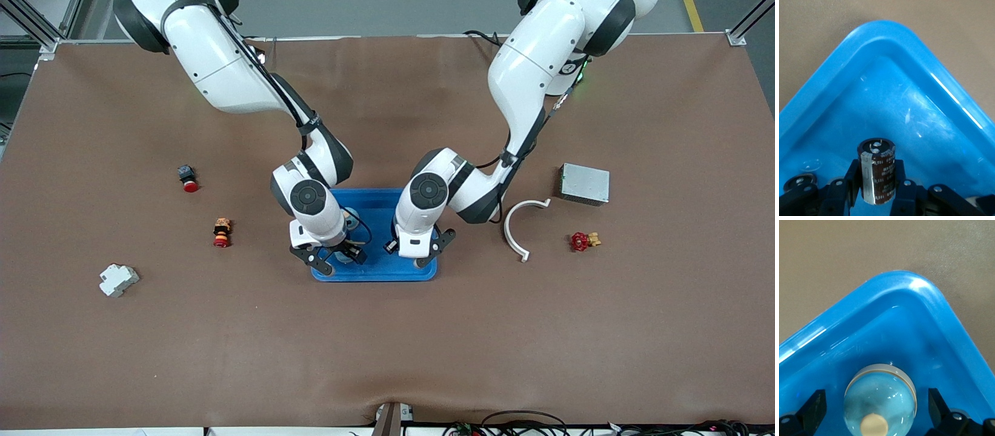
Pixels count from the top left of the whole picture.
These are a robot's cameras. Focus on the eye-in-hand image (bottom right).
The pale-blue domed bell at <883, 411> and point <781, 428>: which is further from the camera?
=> pale-blue domed bell at <883, 411>
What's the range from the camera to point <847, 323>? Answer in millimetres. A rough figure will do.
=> 132
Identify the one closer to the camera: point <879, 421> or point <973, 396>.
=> point <879, 421>
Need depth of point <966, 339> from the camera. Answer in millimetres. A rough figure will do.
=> 123
